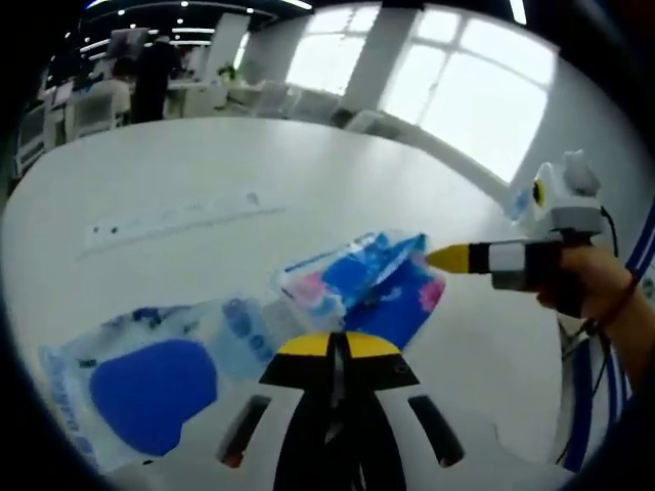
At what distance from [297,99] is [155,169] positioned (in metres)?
2.04

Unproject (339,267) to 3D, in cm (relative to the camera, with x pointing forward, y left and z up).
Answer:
(15.6, -0.2, -2.0)

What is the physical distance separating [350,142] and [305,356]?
0.82 m

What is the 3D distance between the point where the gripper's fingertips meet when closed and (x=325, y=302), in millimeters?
14

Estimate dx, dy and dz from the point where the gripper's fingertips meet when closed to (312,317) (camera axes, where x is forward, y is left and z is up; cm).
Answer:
(0.0, 1.2, 0.4)

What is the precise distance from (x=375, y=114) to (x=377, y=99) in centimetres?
154.4

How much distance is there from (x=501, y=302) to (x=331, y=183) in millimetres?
390

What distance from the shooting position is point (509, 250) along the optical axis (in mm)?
127

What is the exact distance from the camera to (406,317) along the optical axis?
0.15 metres

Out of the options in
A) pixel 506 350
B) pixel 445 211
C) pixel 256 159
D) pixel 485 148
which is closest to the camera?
pixel 506 350

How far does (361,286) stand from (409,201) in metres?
0.40

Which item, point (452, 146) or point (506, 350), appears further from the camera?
point (452, 146)

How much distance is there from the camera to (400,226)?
1.179ft

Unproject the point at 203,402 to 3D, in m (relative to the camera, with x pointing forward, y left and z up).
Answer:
(0.084, 0.080, -0.098)

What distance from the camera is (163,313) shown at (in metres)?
0.12

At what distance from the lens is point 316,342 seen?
0.10 m

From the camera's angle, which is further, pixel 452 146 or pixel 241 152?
pixel 452 146

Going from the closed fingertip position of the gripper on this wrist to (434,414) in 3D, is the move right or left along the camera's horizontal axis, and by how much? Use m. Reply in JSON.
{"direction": "right", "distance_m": 0.035}

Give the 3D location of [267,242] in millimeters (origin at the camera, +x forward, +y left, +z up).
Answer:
(228, 74, -3)

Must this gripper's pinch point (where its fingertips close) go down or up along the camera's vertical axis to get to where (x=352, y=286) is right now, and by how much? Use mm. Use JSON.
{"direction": "up", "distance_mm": 20}

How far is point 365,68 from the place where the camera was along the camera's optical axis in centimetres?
218.2

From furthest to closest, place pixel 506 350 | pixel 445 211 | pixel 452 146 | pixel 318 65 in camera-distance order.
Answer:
1. pixel 318 65
2. pixel 452 146
3. pixel 445 211
4. pixel 506 350

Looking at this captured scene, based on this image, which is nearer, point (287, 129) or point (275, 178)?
point (275, 178)

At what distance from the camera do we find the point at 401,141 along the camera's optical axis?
2.20 meters

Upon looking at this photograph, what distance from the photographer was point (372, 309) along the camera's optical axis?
0.14 m

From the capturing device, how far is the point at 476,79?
4.525 ft

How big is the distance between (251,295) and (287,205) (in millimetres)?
158
